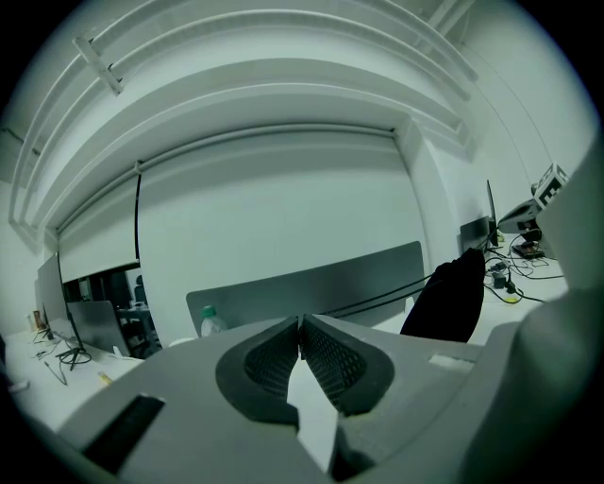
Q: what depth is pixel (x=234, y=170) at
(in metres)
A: Its depth is about 0.64 m.
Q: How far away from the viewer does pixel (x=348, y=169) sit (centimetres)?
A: Maybe 73 cm.
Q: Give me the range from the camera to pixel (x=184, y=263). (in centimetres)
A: That's 57 cm.
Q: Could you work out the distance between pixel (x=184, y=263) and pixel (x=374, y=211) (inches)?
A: Just about 40 in.
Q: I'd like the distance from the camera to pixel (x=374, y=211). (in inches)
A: It's about 29 in away.
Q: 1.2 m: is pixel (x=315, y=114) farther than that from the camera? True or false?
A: false
